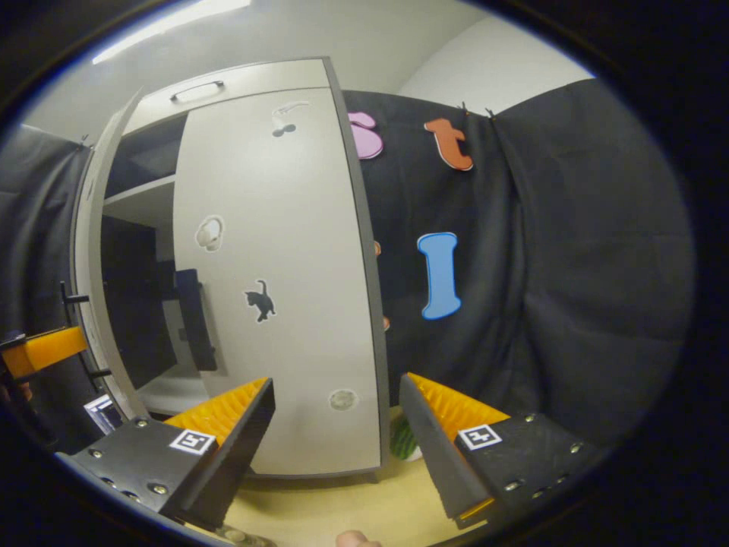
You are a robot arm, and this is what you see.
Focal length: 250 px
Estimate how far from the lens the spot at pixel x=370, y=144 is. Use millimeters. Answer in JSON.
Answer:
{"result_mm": 613}
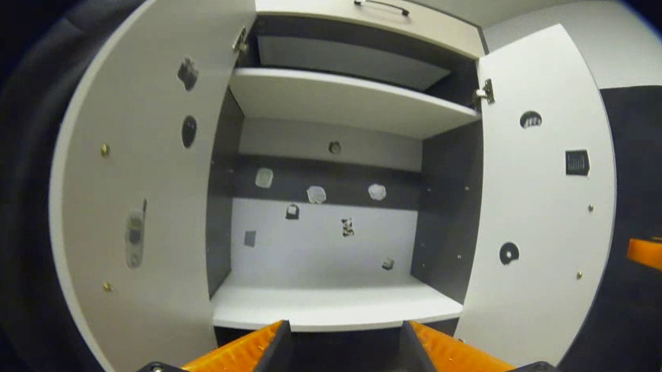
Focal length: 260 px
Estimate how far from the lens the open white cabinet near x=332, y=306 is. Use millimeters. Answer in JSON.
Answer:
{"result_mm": 404}
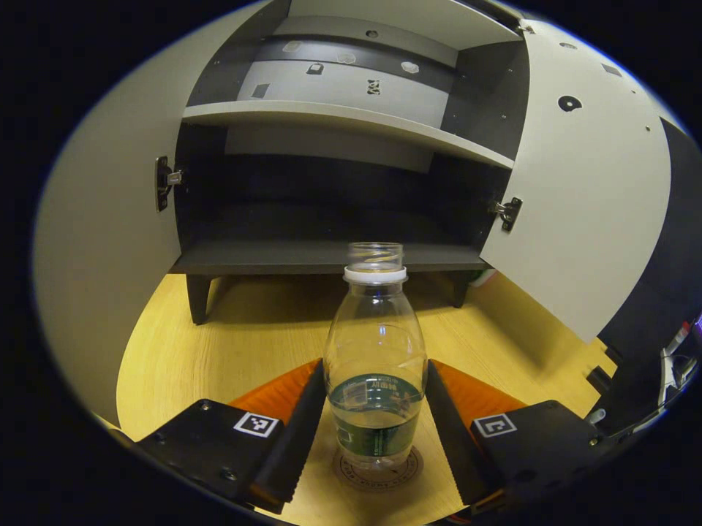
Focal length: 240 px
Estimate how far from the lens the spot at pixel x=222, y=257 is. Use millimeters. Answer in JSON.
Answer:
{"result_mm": 234}
